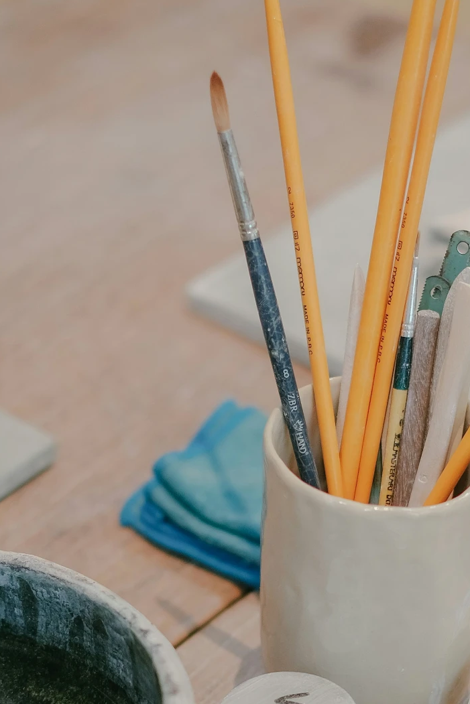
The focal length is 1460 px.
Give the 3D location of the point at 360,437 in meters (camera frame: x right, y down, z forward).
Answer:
(0.05, 0.04, 0.60)

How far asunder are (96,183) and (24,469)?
1.14 ft

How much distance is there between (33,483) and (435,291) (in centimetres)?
30

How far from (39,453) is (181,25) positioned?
2.00 ft

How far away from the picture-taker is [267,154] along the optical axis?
3.60 ft

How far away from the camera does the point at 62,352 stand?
2.98 feet

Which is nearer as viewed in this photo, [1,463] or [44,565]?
[44,565]

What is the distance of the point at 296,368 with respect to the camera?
893 millimetres

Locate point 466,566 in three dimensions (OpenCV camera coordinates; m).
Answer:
(0.09, 0.08, 0.57)

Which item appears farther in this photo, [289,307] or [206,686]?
[289,307]

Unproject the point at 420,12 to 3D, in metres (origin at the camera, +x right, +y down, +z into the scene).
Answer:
(0.07, -0.13, 0.56)

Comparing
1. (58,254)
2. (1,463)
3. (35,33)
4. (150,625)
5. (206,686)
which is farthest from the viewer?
(35,33)

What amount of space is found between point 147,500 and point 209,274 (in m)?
0.24

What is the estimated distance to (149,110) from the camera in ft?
3.85

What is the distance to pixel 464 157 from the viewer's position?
1111 mm

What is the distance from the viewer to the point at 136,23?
1305mm

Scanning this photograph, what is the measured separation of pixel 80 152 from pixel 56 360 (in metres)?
0.26

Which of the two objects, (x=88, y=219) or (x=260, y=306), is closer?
(x=260, y=306)

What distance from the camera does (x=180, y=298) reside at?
960 mm

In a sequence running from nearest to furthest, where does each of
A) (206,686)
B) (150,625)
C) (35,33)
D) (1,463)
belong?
1. (150,625)
2. (206,686)
3. (1,463)
4. (35,33)

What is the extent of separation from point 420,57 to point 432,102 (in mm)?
25

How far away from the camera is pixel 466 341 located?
1.83 feet

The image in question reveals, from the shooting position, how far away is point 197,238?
102 cm
